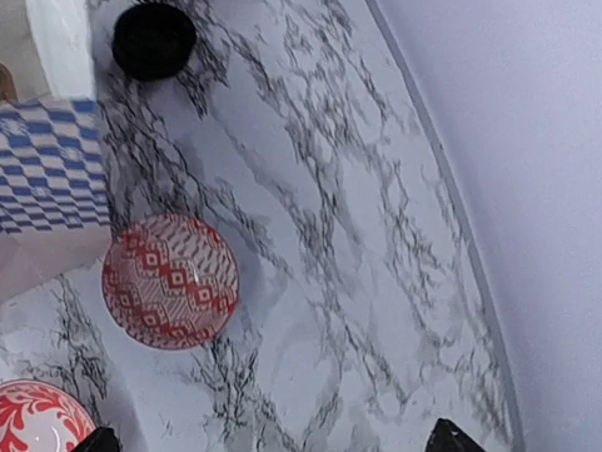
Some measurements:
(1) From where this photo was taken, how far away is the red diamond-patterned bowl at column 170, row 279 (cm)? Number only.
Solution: 39
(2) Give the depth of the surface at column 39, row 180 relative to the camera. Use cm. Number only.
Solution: 20
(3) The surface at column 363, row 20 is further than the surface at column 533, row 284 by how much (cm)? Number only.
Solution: 9
